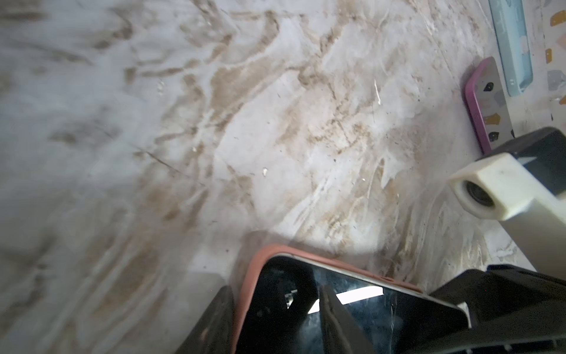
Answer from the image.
How far across, left or right, is the light blue case seen at (508, 14) from the jaws? Close to 297 millimeters to the right.
left or right of the gripper, the purple-cased phone seen at (486, 102)? I'd say right.
in the cam frame, jaws up or down toward the light blue case seen at (508, 14) Up, in the image.
Forward gap along the gripper's axis between gripper tips and the purple-cased phone seen at (486, 102)? Something like 164 millimeters.
Estimate the distance from the camera to the light blue case seen at (508, 14). The camera is 256 millimeters from the light blue case seen at (508, 14).
